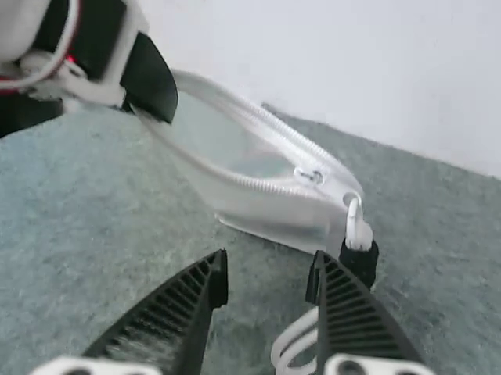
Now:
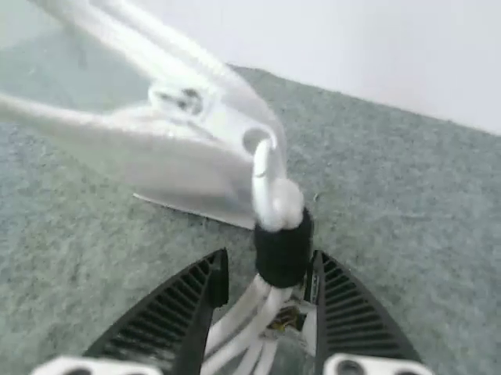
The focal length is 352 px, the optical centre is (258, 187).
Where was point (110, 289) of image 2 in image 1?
hidden
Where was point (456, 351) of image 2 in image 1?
[485, 366]
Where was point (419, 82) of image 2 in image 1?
[464, 141]
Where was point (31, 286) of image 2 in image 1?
[146, 283]
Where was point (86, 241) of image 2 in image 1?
[185, 253]
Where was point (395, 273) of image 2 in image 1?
[436, 301]
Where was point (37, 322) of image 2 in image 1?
hidden
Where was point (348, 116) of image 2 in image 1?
[399, 167]
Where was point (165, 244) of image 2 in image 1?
[245, 260]
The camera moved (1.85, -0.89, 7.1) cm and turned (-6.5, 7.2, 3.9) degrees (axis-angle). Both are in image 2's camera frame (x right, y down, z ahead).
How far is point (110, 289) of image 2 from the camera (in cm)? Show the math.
Same point in image 1: hidden, so can't triangulate
Depth by eye ≈ 23.9 cm
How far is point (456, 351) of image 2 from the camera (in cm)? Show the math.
Same point in image 1: (485, 366)
Lens distortion: small
With the camera's turn undone = (485, 366) rotated by (6.5, -7.2, -3.9) degrees = (427, 296)
Shift in y = 296 − 351 = -55 px
Pixels from centre = 296 − 187 = 109 px
Depth = (focal length × move down − pixels from centre × move ahead) / shift = (352 × (-0.89) − 109 × 7.1) / (-55) = (-313.28 − 773.9) / (-55) = -1087.18 / (-55) = 19.8 cm
